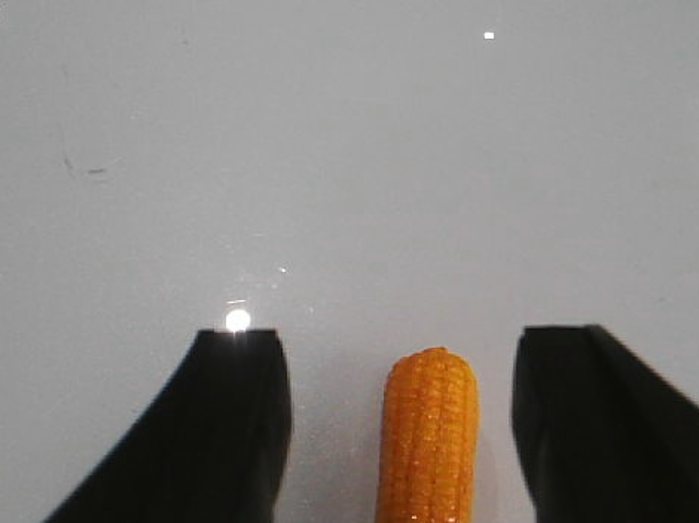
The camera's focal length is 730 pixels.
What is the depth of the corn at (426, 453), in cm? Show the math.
Physical size ≈ 3.9 cm
Endpoints: (382, 451), (473, 457)
Size in the image = sqrt((473 - 382)^2 + (457 - 451)^2) = 91 px
Depth = focal length * physical size / size in the image = 730 * 3.9 / 91 = 31.3 cm
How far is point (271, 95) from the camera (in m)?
0.52
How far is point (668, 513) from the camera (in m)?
0.08
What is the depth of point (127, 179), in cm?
46.5
